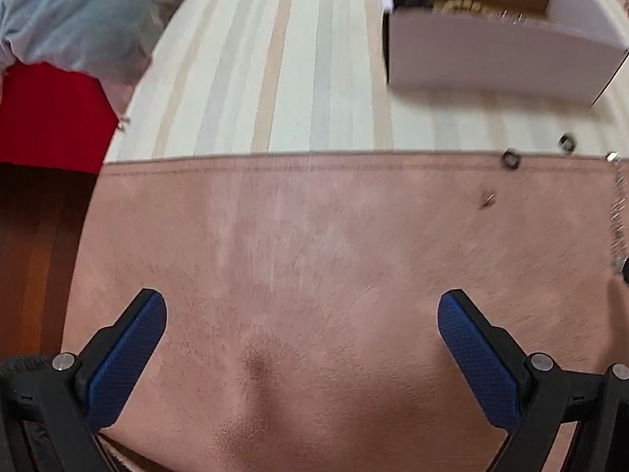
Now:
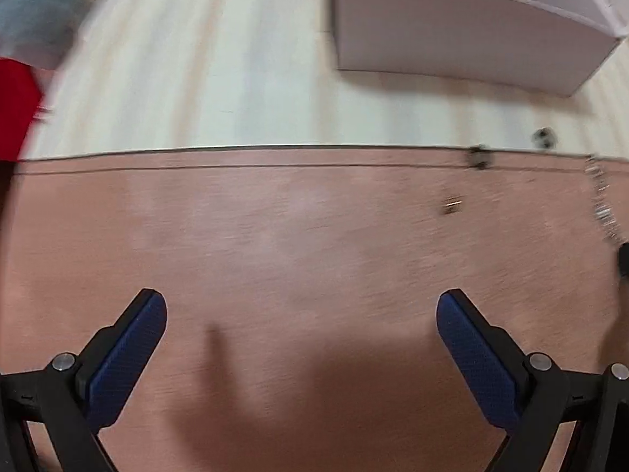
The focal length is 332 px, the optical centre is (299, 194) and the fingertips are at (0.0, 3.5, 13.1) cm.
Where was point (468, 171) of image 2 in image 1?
[501, 172]
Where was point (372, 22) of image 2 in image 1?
[418, 49]
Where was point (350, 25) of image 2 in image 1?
[400, 52]
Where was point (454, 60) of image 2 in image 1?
[488, 77]
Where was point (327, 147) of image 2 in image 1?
[383, 151]
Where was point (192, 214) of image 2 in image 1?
[266, 210]
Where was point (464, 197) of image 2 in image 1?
[498, 195]
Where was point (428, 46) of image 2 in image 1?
[465, 66]
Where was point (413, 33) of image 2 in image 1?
[453, 56]
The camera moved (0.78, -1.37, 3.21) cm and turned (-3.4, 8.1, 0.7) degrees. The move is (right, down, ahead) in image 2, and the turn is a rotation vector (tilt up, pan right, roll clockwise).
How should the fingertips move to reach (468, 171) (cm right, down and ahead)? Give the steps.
In image 1: (501, 172)
Lens distortion: too large to triangulate
Estimated depth: about 16.3 cm
Right of the camera: about 9.2 cm
Down from the camera: about -1.2 cm
Offset = (right, down, depth) - fingertips = (9.2, -1.2, 16.3) - (0.0, 3.5, 13.1) = (9.2, -4.7, 3.2) cm
If I closed now, would that point be between the fingertips? no
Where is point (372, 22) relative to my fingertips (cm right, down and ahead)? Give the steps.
In image 1: (418, 49)
Lens distortion: too large to triangulate
Estimated depth: about 14.8 cm
Right of the camera: about 3.6 cm
Down from the camera: about -8.6 cm
Offset = (right, down, depth) - fingertips = (3.6, -8.6, 14.8) - (0.0, 3.5, 13.1) = (3.6, -12.1, 1.7) cm
If I closed now, would that point be between the fingertips? no
